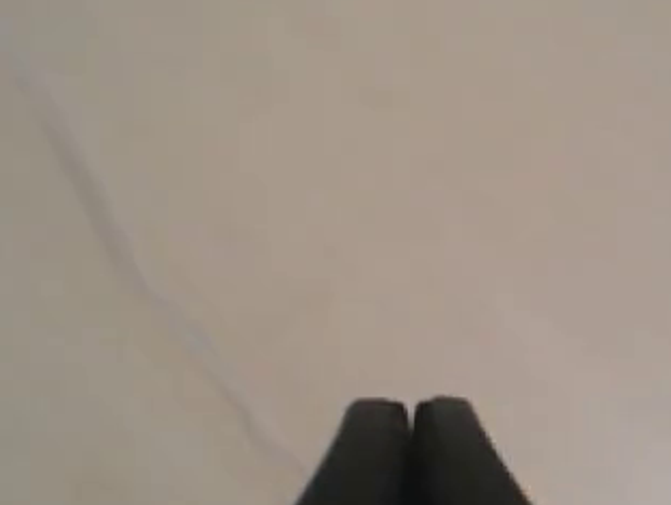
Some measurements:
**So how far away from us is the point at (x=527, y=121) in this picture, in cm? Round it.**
25cm from the camera.

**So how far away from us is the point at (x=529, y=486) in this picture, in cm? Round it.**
28cm from the camera.

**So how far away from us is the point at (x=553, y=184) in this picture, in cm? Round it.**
26cm from the camera.

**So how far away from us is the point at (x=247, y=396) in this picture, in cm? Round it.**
26cm from the camera.

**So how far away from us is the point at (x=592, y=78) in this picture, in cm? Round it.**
25cm from the camera.

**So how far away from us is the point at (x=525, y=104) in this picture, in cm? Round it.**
25cm from the camera.

